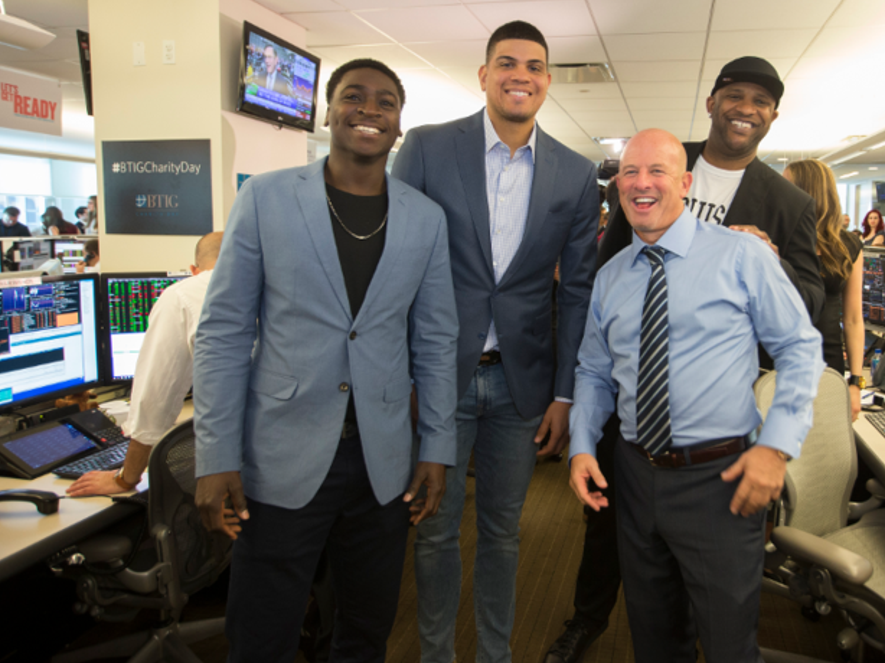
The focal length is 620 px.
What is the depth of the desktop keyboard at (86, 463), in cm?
188.8
